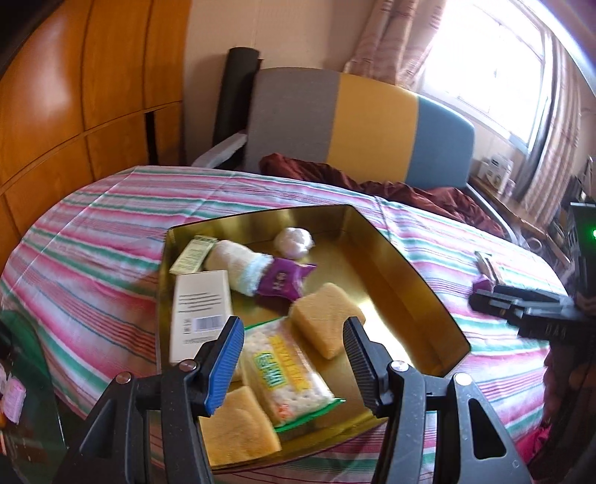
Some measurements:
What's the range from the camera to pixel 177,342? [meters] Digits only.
0.151
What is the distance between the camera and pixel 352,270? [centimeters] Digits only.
30.7
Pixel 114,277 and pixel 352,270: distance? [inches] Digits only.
13.3
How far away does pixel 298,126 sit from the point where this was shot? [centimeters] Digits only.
86.4
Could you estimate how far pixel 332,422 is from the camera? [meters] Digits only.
0.162
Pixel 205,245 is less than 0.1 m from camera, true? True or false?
false
